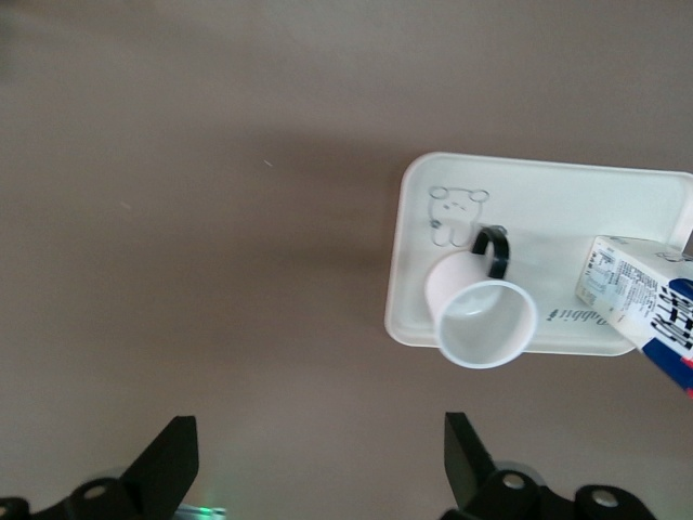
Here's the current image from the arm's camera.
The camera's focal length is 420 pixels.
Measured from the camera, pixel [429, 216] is 43.0 cm away.
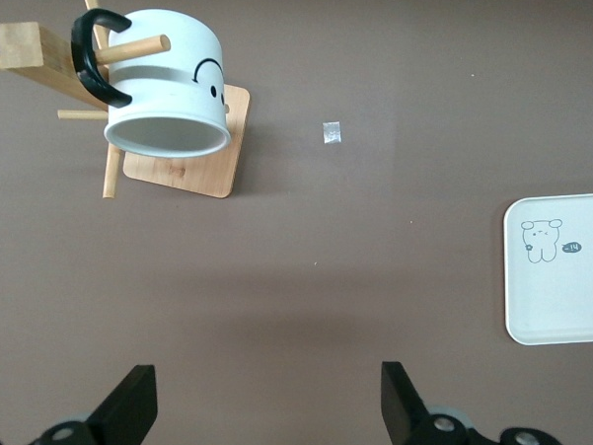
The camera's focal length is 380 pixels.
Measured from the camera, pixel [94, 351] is 58.7 cm away.
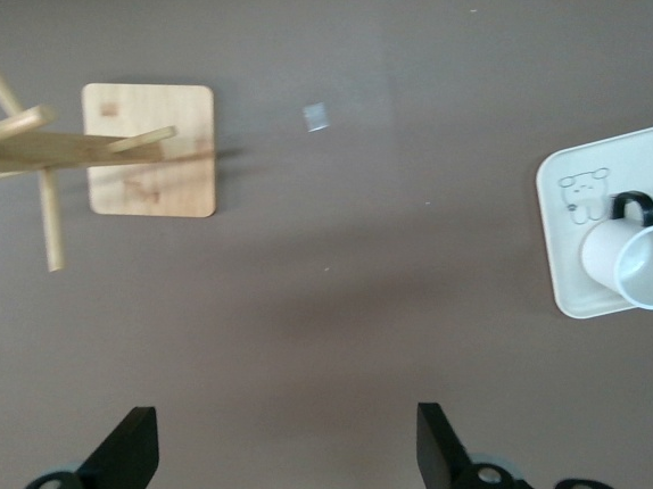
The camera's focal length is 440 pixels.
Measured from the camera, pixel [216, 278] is 58.6 cm away.
